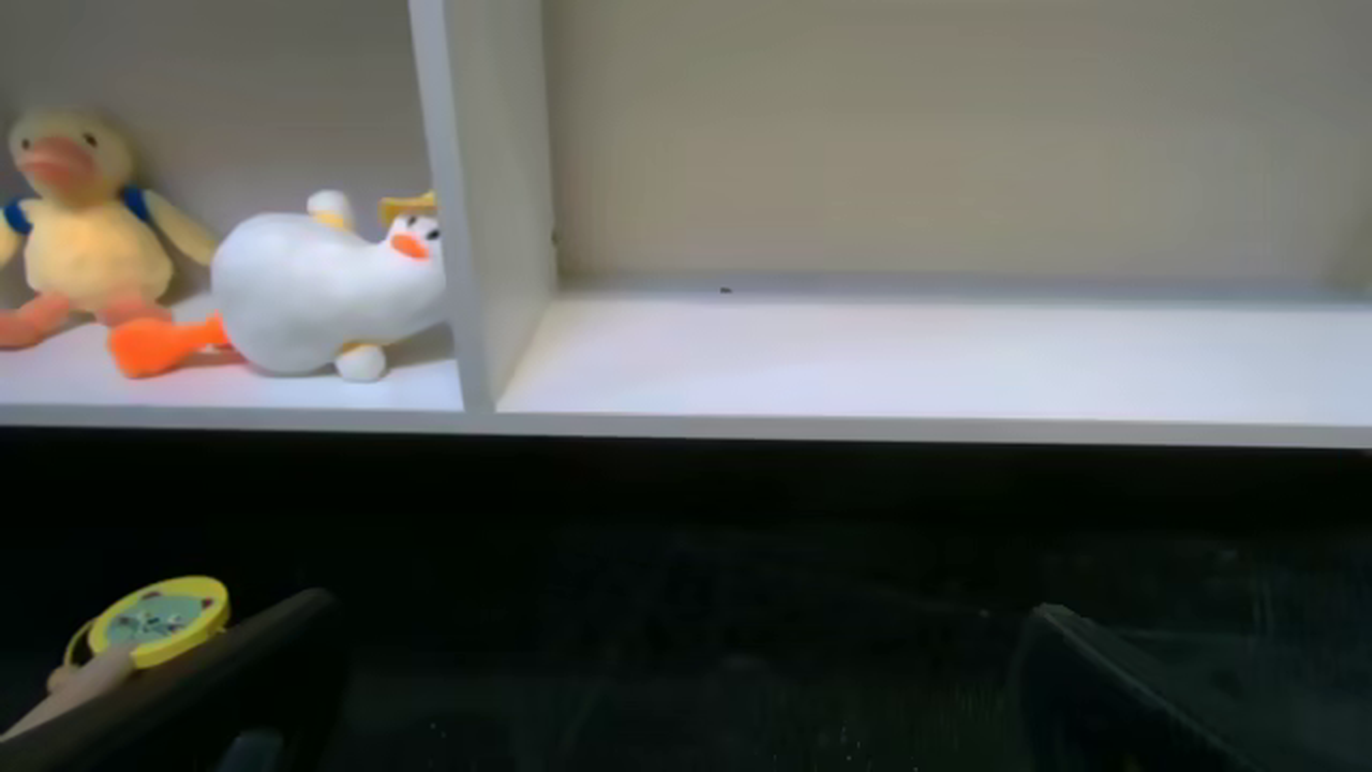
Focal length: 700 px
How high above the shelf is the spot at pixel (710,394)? It's 0.0 centimeters up.
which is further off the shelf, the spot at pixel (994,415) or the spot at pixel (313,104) The spot at pixel (313,104) is higher.
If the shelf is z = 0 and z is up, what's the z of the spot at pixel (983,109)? It's 10.7 centimeters up.
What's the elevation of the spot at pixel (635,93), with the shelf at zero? Its height is 11.3 centimeters.
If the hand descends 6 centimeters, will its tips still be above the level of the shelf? Yes
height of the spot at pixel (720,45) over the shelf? Its height is 14.0 centimeters.
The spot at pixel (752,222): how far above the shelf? Its height is 3.5 centimeters.
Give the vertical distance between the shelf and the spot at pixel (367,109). Its height is 10.5 centimeters.
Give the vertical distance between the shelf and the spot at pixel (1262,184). Its height is 6.5 centimeters.
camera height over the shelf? The camera is at 16.1 centimeters.
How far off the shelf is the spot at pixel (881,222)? Its height is 3.7 centimeters.
